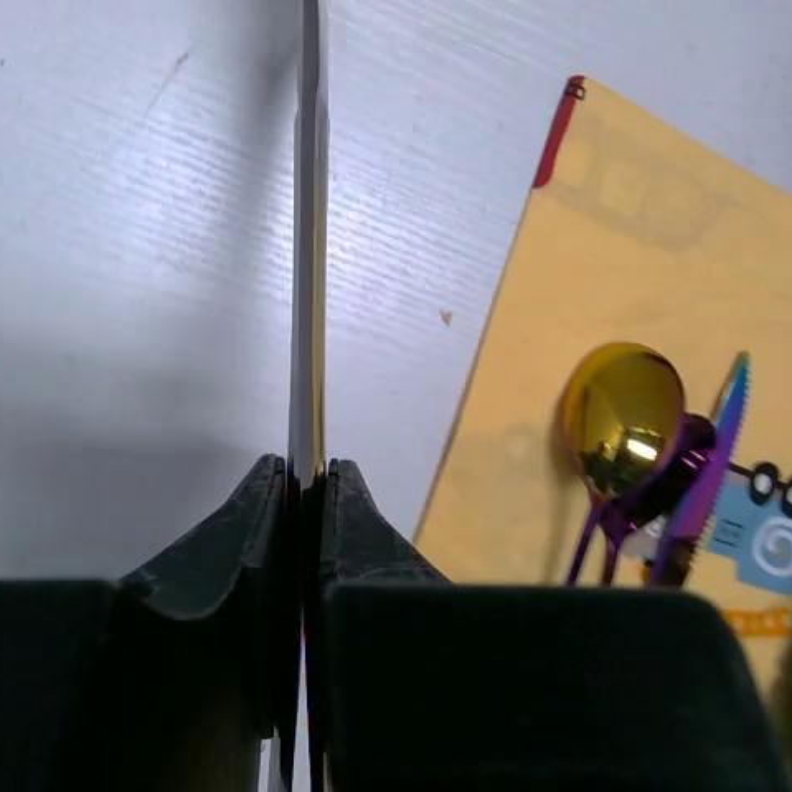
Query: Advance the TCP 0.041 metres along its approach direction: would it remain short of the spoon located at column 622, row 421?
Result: Yes.
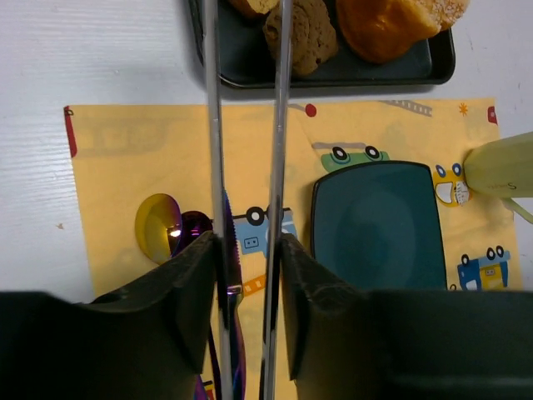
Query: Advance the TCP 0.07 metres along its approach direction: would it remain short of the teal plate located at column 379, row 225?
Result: Yes.
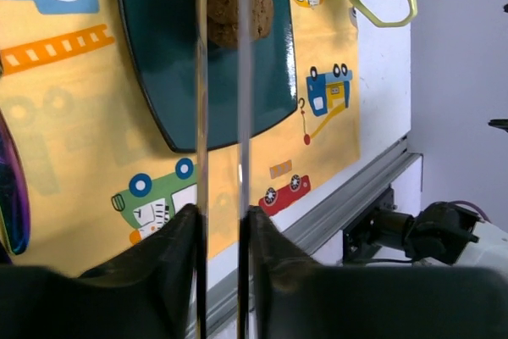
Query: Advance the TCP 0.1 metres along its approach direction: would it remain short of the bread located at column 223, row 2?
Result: Yes.
